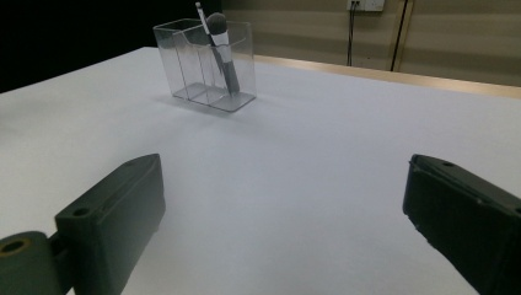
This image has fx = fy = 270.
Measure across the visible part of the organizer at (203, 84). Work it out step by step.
True size ≈ 11.4 cm
Edge pixels: (202, 26), (208, 104)
Size in pixels = √((208 − 202)² + (104 − 26)²) = 78 px
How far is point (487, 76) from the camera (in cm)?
117.7
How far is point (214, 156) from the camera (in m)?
0.28
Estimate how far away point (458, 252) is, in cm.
7.2
